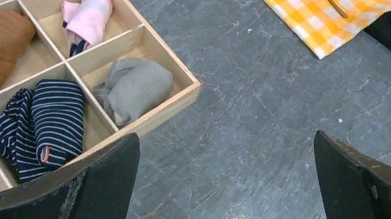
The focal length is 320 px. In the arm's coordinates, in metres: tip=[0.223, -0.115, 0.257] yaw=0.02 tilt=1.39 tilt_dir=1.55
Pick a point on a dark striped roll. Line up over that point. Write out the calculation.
Dark striped roll: pixel (43, 118)
Spot straight below the gripper: (180, 216)
Error right in the picture ≈ -0.152 m
Error up in the picture ≈ 0.083 m
Picture right, in the arm's axes = (cos(yaw), sin(yaw)) = (cos(0.02), sin(0.02)) = (1.000, 0.020)
Picture up, in the arm's axes = (-sin(yaw), cos(yaw)) = (-0.020, 1.000)
Move = error right × picture right + error up × picture up = -0.152 × (1.000, 0.020) + 0.083 × (-0.020, 1.000) = (-0.154, 0.080) m
New position = tip + move = (0.223, -0.115) + (-0.154, 0.080) = (0.069, -0.035) m
Distance to move = √((-0.154)² + 0.080²) = 0.174 m
Lined up to begin with (within 0.02 m)? 0.174 ≥ 0.02, so no
